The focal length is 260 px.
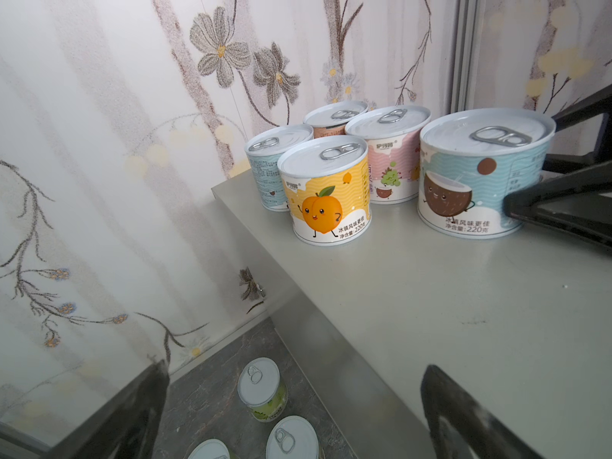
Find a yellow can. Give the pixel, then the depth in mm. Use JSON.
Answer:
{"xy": [328, 194], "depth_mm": 192}

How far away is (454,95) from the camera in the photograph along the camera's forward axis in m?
0.737

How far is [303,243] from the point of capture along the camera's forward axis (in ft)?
0.755

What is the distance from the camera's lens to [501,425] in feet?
0.226

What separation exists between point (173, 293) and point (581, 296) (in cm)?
56.8

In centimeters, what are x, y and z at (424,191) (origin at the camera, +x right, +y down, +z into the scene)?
(9.1, -2.7, 20.3)

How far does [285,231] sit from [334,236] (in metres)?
0.055

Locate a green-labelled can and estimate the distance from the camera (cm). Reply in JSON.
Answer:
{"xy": [262, 389], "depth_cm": 42.9}

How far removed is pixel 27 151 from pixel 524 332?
54.4 cm

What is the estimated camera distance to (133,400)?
7.4 centimetres

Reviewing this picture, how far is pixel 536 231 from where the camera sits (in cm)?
18.5

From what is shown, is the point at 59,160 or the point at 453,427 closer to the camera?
the point at 453,427

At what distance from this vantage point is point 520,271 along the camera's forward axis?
163 mm

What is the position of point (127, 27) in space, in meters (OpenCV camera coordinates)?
(-0.249, -0.262, 0.338)

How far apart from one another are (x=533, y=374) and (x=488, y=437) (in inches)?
3.22

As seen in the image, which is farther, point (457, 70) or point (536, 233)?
point (457, 70)

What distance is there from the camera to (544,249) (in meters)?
0.172

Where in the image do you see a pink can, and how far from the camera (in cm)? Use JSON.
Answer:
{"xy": [389, 158], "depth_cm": 22.2}

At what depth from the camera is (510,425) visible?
0.110 meters

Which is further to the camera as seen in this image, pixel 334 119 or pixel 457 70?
pixel 457 70
